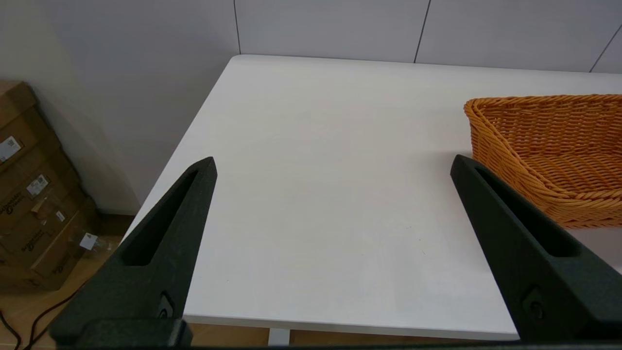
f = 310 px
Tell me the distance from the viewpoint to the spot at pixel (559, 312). Around 69 mm
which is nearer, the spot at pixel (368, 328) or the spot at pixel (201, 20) The spot at pixel (368, 328)
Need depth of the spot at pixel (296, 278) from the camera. Around 305 mm
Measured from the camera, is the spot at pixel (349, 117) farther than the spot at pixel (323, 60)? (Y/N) N
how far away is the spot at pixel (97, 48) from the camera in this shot Around 708 mm
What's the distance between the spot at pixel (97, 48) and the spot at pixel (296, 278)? Around 739 mm
